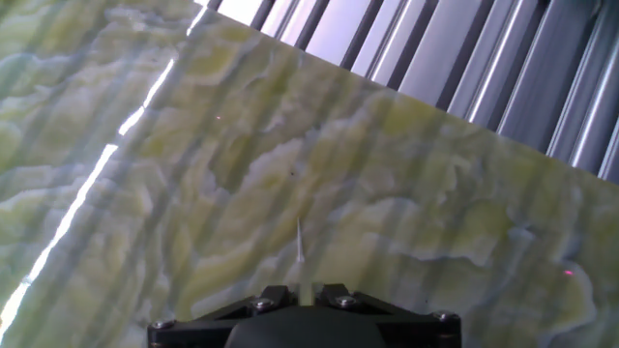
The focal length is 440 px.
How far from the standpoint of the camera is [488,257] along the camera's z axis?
0.998 feet

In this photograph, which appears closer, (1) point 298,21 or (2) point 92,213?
(2) point 92,213

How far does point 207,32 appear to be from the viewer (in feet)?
1.143

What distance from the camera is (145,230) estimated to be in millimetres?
318

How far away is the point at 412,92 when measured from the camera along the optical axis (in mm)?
332

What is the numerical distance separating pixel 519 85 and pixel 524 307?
16.1 centimetres

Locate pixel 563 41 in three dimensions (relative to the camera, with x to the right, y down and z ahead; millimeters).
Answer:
(192, -99, 336)

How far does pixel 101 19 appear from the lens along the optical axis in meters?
0.354

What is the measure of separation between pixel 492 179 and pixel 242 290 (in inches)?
7.68

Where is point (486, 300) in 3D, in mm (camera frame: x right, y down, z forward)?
(119, 88, 298)

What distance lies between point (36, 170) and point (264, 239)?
181 mm

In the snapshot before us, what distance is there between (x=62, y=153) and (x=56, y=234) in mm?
61

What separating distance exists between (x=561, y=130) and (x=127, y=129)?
0.324 meters

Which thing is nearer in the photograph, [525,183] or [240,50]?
[525,183]

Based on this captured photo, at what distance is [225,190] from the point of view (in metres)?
0.321

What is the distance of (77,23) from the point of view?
0.355m

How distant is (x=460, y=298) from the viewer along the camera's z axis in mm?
299

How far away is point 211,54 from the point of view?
344mm

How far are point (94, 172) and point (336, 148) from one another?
182 millimetres

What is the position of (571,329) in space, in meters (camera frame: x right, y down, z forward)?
(0.173, 0.106, 0.292)
